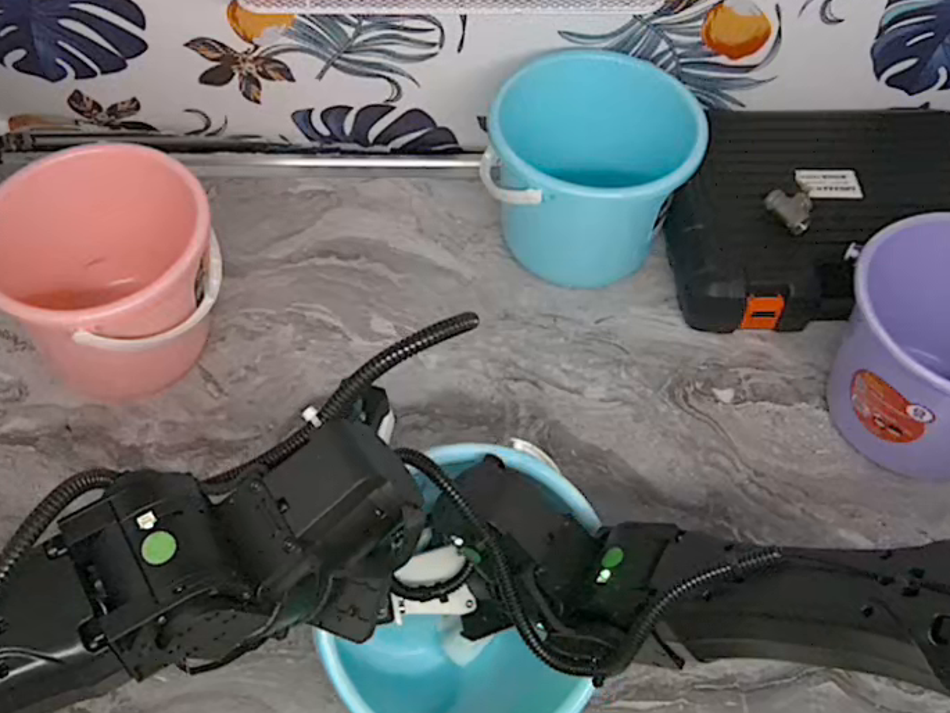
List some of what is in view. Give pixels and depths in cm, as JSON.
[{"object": "black tool case orange latches", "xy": [764, 229], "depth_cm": 108.2}, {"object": "silver metal pipe fitting", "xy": [795, 210], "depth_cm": 107.7}]
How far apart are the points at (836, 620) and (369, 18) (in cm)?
79.4
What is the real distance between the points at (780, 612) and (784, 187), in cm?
64.9
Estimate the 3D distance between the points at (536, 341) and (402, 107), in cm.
33.3
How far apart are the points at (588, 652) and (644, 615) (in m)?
0.07
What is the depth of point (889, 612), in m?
0.50
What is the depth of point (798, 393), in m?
1.05
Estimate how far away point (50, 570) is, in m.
0.46
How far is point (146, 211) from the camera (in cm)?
99.6
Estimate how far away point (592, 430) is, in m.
1.02
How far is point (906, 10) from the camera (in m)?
1.10
